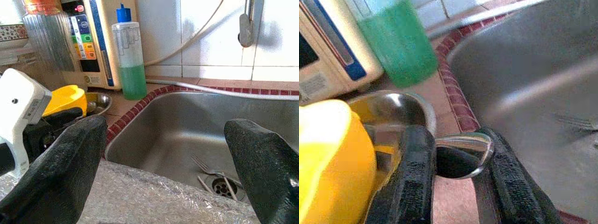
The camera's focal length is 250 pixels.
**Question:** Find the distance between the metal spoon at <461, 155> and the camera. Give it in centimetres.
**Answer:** It's roughly 8.4 cm from the lens.

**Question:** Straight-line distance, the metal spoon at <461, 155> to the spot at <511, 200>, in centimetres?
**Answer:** It comes to 2.5 cm.

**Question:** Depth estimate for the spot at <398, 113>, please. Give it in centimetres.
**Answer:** Somewhere near 20.7 cm.

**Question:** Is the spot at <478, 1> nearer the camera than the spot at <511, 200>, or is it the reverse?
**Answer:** It's the spot at <511, 200>.

